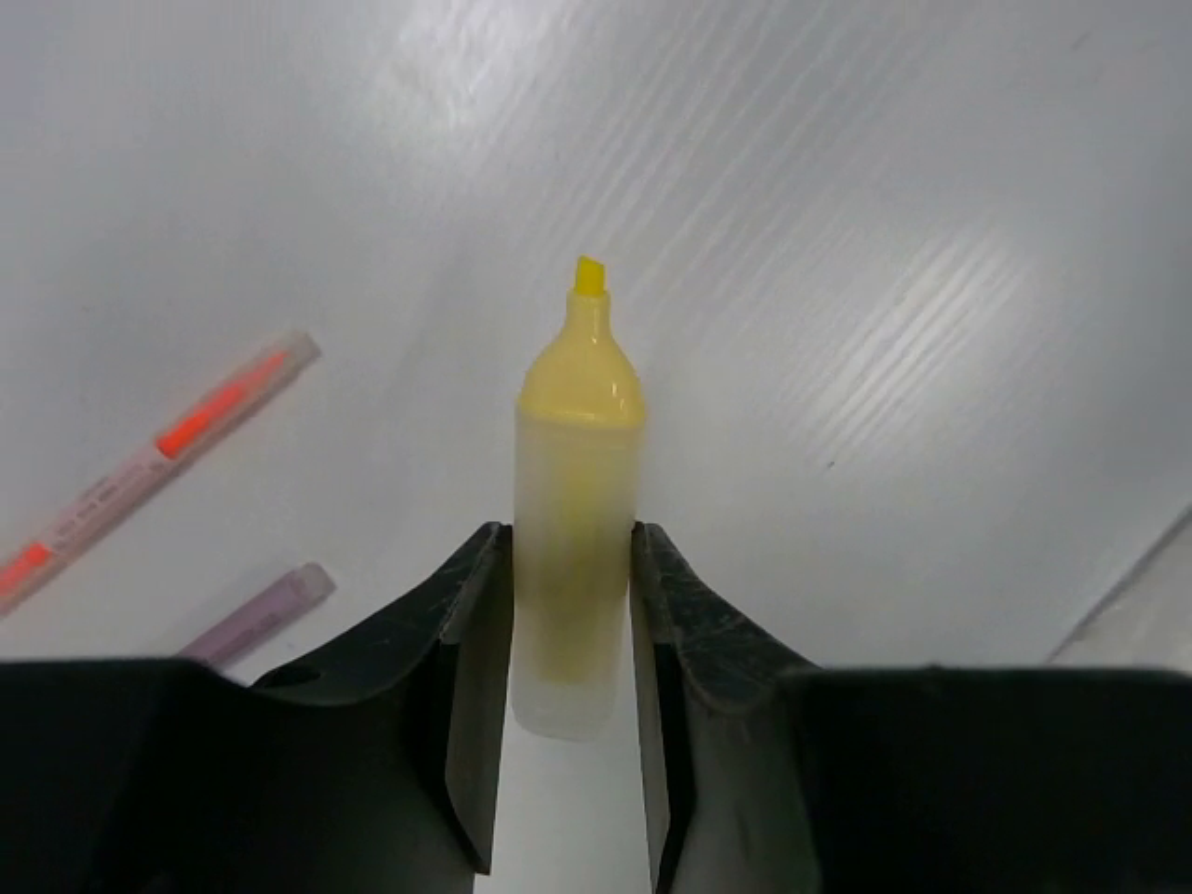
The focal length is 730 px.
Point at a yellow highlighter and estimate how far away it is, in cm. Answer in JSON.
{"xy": [582, 408], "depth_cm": 12.5}
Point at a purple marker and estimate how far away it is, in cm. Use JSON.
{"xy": [304, 587], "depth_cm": 21.5}
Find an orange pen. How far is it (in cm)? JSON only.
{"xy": [267, 373], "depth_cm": 20.2}
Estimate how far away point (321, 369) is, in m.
0.203
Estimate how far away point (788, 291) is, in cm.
19.6
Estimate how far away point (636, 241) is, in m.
0.193
